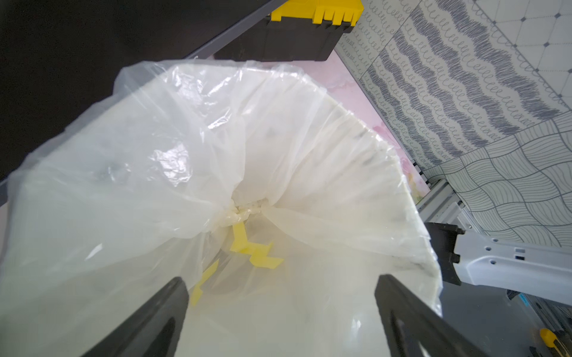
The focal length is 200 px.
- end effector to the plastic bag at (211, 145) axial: 0.07 m
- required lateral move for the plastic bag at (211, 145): left
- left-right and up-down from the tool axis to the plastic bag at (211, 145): left by 0.05 m, then up by 0.04 m
